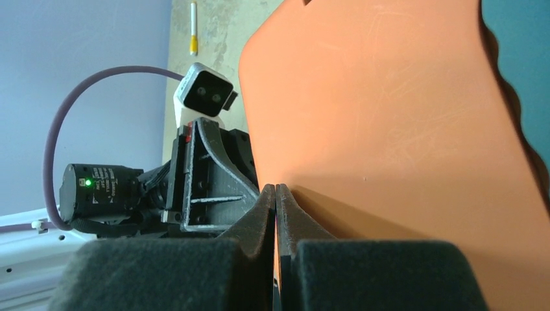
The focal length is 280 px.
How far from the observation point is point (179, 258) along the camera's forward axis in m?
0.033

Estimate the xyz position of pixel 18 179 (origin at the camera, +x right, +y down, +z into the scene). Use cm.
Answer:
(-58.6, 4.3, 62.2)

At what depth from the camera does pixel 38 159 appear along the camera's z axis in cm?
63.6

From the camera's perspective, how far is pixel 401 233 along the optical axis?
105mm

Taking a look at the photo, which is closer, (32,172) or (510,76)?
(510,76)

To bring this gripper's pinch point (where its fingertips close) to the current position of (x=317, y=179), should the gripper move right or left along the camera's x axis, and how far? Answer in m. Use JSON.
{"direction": "right", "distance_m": 0.019}

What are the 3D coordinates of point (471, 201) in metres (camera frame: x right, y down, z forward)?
(0.061, 0.013, 0.088)

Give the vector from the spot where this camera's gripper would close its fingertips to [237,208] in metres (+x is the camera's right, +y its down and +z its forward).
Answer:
(-0.030, 0.020, 0.056)

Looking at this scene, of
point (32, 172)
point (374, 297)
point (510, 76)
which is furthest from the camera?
point (32, 172)

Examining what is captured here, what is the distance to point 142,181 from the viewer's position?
0.954 ft

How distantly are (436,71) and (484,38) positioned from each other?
1.5cm

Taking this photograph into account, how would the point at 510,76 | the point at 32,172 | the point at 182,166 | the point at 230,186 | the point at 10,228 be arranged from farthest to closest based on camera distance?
1. the point at 32,172
2. the point at 10,228
3. the point at 182,166
4. the point at 230,186
5. the point at 510,76

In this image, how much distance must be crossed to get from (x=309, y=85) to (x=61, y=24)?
72.5 centimetres

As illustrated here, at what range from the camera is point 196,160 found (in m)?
0.232

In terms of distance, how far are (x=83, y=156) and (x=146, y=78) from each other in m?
0.251

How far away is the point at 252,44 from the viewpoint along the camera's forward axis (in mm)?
151

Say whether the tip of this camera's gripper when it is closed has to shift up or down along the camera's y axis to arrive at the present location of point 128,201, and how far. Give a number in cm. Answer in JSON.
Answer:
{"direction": "down", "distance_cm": 2.7}

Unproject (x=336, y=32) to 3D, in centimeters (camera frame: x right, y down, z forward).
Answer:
(2.3, -5.2, 11.5)

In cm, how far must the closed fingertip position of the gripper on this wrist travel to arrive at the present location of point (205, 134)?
11.3

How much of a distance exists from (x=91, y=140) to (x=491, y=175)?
2.661 ft

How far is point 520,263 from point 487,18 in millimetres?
72

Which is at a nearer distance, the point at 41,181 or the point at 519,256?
the point at 519,256

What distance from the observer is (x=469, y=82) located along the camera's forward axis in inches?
3.32

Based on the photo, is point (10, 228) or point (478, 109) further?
point (10, 228)

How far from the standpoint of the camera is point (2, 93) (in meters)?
0.572

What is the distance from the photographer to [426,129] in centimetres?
9.5

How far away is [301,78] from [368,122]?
1.58 inches
